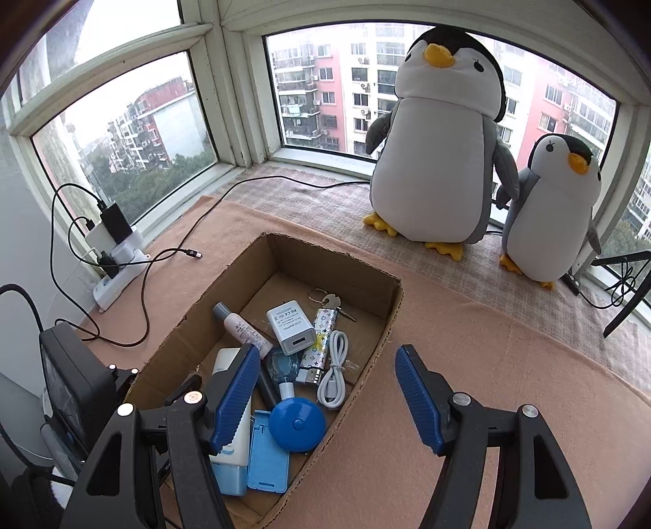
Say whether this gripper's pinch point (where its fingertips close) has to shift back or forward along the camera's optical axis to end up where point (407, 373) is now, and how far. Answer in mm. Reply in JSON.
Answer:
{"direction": "back", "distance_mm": 34}

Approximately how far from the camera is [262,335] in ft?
0.798

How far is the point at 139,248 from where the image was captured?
360mm

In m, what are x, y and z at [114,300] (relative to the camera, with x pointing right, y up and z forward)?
(-0.362, -0.029, 0.315)

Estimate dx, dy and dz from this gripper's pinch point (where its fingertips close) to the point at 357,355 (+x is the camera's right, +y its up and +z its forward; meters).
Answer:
(0.030, -0.035, 0.112)

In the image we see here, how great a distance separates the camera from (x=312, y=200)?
42.2 cm

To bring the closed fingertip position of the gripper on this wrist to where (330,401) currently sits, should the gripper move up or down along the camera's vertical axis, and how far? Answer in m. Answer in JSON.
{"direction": "down", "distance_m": 0.070}

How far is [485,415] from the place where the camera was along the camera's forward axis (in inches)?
2.40

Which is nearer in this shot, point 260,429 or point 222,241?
point 260,429

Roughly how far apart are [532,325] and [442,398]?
0.282 metres

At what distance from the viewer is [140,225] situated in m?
0.397

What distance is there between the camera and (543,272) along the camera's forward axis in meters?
0.253

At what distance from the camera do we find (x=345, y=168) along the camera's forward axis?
45.6 centimetres

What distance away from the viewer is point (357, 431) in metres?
0.200

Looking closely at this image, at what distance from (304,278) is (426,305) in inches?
5.81

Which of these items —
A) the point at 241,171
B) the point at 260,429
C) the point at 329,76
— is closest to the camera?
the point at 260,429

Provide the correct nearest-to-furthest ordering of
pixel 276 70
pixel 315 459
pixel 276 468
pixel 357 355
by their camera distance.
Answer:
pixel 315 459, pixel 276 468, pixel 357 355, pixel 276 70

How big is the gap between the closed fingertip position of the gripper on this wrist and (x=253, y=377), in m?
0.045

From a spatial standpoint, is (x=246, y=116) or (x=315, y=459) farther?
(x=246, y=116)

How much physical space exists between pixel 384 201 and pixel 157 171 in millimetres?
455

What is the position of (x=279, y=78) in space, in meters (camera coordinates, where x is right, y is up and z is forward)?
(-0.100, 0.433, 0.394)

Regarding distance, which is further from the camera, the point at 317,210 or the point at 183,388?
the point at 317,210

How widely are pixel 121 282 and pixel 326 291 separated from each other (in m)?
0.347

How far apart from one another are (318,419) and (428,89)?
34.6 centimetres

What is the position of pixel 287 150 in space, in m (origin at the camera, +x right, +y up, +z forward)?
(-0.093, 0.310, 0.525)

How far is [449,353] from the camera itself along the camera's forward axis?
237 mm

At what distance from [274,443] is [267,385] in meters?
0.056
